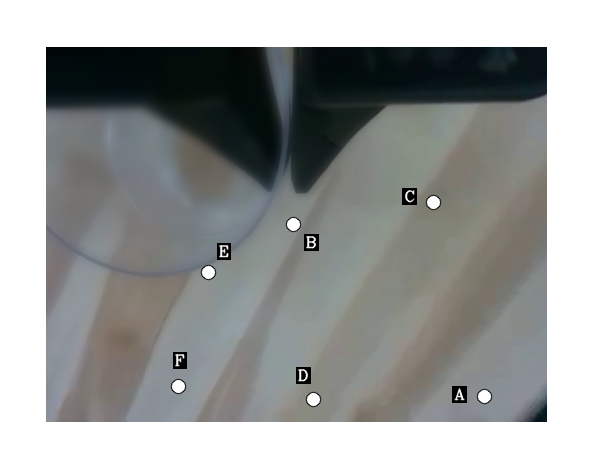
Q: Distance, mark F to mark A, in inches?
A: 8.0 inches
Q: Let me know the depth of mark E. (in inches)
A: 8.1 inches
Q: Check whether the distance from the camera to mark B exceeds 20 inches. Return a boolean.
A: false
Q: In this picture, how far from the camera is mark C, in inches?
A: 7.0 inches
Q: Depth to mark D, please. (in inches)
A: 8.9 inches
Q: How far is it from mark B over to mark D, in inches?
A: 4.8 inches
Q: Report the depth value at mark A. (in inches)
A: 8.4 inches
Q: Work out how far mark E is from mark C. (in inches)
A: 5.2 inches
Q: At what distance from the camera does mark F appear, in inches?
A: 9.2 inches
